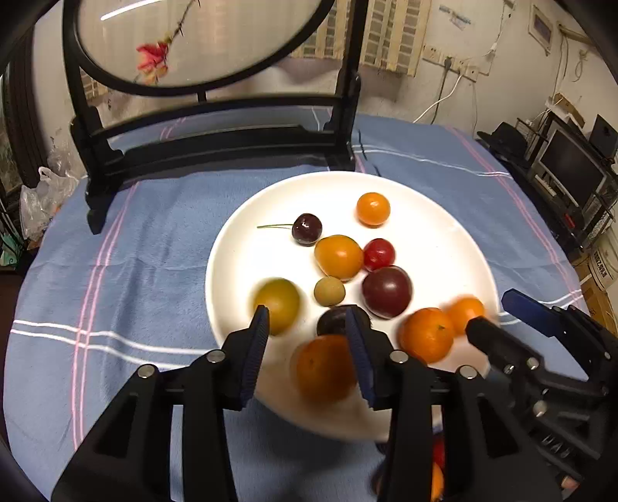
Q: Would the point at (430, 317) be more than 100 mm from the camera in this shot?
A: yes
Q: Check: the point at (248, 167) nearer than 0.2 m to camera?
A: no
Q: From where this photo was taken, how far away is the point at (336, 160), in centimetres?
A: 28.2 cm
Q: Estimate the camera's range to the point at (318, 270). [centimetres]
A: 20.5 cm
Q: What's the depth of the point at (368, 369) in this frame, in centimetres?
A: 7.4 cm
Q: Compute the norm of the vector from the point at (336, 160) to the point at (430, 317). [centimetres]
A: 21.8 cm
